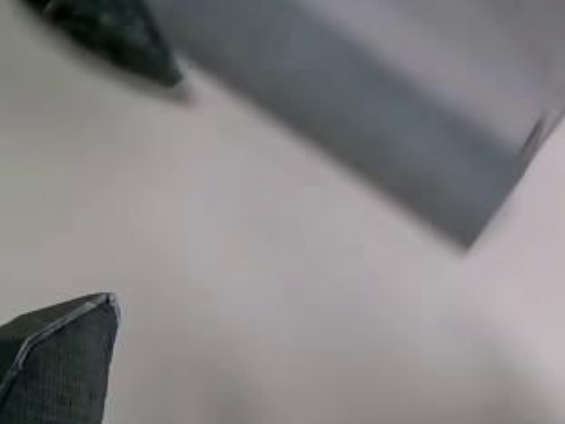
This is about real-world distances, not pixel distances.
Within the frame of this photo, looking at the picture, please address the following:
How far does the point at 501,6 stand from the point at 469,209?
0.289 feet

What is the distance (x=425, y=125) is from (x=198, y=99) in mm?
73

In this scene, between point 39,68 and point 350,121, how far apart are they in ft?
0.314

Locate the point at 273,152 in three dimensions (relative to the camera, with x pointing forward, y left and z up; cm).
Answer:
(22.9, 0.3, 1.8)

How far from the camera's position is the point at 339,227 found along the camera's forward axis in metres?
0.214

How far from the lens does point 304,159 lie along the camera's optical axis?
23.0cm

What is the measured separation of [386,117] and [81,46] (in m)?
0.100

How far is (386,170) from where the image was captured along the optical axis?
22.2 cm

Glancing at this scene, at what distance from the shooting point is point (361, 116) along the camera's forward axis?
0.219m

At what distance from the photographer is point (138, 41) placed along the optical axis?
0.213m

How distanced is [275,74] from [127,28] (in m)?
0.047

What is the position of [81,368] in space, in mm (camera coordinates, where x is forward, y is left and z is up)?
(89, 25, -20)

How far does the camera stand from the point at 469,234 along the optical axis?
0.217m

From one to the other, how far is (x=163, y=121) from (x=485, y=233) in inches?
4.21

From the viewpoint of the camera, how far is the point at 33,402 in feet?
0.236

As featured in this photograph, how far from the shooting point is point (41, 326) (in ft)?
0.259

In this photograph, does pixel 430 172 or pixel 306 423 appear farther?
pixel 430 172

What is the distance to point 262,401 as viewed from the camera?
0.162m

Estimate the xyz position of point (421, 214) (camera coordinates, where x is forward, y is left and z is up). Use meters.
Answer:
(0.223, -0.043, -0.001)
